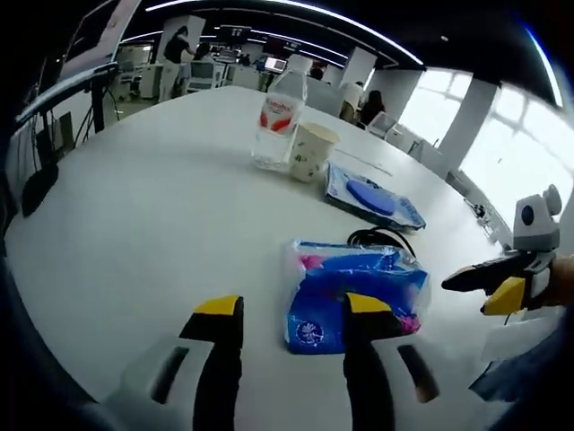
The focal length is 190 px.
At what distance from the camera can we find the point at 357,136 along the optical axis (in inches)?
28.46

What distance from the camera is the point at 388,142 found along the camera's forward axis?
288.8cm

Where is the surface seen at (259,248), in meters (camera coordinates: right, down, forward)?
(-0.032, 0.033, 0.180)

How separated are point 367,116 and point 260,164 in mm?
3009

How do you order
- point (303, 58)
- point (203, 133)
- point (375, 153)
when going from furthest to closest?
point (375, 153) > point (203, 133) > point (303, 58)

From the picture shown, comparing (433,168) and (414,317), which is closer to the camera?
(414,317)

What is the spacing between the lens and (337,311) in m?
0.142

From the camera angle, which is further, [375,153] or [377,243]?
[375,153]

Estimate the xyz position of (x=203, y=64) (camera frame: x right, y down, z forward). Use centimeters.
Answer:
(-124.2, -207.2, 178.2)

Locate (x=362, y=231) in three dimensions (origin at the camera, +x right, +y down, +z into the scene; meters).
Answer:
(0.094, 0.023, 0.242)

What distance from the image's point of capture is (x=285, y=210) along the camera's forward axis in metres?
0.233

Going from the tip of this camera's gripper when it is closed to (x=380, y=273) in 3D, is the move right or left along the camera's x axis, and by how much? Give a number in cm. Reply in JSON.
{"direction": "right", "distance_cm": 7.8}

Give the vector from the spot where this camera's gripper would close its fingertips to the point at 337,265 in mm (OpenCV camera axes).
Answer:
(44, -3, 45)

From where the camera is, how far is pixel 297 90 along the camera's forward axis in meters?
0.210

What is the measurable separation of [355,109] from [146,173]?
3.043 m

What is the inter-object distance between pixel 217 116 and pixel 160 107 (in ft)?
0.642

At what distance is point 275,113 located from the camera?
8.86 inches

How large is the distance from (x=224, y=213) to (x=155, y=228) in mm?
78

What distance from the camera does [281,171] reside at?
0.981 feet

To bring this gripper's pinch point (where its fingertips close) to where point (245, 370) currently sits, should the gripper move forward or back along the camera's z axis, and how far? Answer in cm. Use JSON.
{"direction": "back", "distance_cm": 2.9}

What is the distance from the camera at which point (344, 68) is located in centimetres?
428.2

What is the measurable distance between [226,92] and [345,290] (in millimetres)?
851

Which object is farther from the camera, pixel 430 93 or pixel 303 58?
pixel 430 93

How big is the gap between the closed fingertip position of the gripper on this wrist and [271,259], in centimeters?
5.3

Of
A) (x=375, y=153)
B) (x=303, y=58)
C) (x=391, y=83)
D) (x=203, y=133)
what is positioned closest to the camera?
(x=303, y=58)

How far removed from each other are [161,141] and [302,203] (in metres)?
0.269

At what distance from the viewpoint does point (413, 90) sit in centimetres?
310.1
